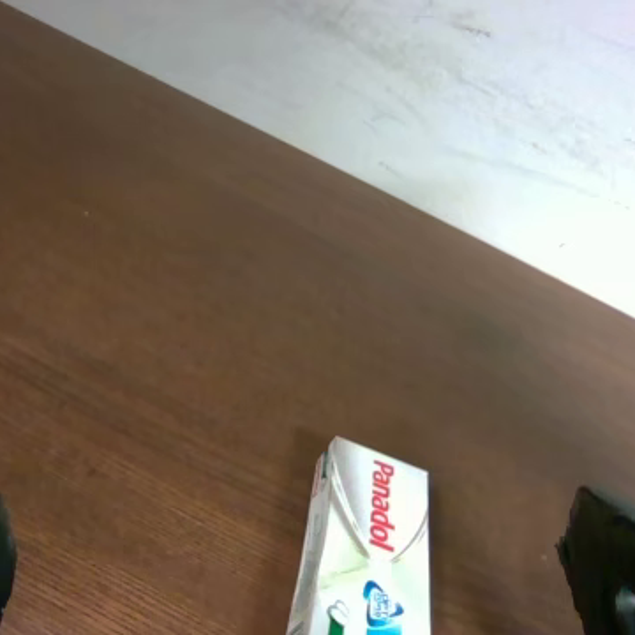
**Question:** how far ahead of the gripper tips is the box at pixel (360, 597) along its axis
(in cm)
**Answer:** 8.1 cm

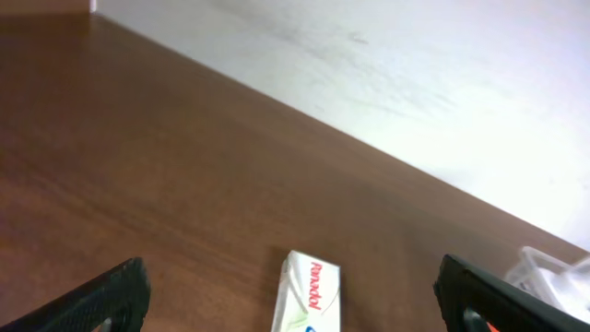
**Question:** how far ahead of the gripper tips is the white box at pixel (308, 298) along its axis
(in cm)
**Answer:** 10.6 cm

